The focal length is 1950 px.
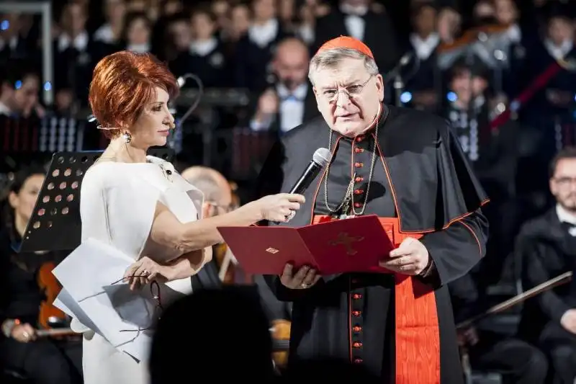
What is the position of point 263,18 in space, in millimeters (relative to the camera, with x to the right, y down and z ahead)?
(-222, -1594, 17919)

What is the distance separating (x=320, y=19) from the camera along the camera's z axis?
16.8 metres

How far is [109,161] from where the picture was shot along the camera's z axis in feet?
22.1

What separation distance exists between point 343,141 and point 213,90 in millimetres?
9250

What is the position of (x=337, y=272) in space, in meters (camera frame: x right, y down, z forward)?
(0.17, 0.28, 6.74)

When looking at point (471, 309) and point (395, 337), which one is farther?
point (471, 309)

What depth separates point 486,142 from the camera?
1400cm

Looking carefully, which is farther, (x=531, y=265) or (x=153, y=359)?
(x=531, y=265)

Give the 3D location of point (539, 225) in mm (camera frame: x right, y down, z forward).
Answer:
(1550, 208, 12012)

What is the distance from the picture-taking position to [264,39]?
17660 millimetres

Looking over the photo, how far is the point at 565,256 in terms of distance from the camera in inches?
460

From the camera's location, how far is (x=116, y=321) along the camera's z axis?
22.3 ft

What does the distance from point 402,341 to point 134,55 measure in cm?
138

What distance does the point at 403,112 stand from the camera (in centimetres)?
732

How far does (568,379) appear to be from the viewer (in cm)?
1117

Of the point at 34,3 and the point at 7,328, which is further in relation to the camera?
the point at 34,3

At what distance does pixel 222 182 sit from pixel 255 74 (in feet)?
21.6

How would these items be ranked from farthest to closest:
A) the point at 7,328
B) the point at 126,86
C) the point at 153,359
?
the point at 7,328 → the point at 126,86 → the point at 153,359

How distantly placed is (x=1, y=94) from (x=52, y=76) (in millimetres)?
2170

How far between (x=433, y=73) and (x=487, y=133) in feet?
8.41

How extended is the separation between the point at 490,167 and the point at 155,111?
7.54 meters

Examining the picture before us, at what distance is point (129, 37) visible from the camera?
59.7 feet

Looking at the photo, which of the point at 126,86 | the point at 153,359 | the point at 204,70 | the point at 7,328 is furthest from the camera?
the point at 204,70
